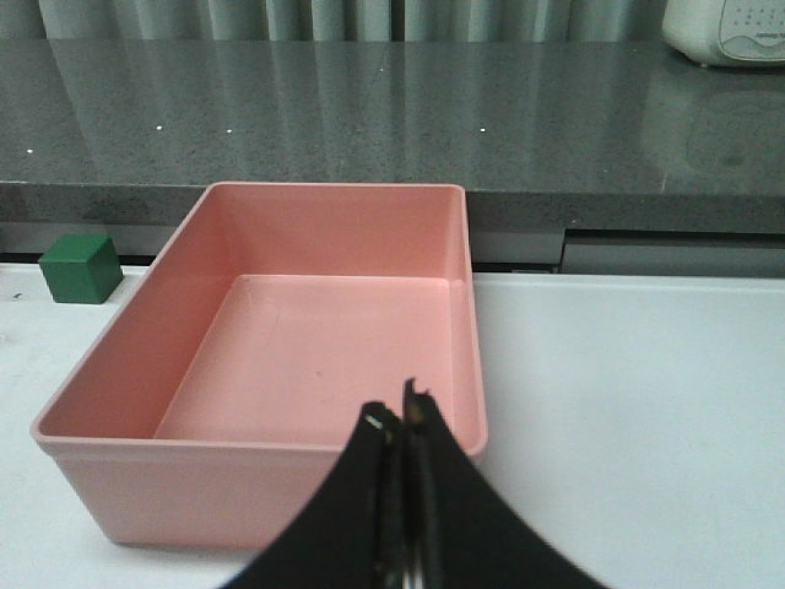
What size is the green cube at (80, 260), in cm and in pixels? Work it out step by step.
True span: about 6.7 cm
Endpoints: (80, 234), (80, 302)
Apparent span = 302 - 234 = 68 px
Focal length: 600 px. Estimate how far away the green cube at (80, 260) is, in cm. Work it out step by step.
Distance from the camera = focal length * true span / apparent span = 600 * 6.7 / 68 = 59.1 cm
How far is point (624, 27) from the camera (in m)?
1.088
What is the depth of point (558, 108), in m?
0.776
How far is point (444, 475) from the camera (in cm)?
8.5
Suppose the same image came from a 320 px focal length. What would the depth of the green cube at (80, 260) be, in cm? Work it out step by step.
Distance from the camera = focal length * true span / apparent span = 320 * 6.7 / 68 = 31.5 cm
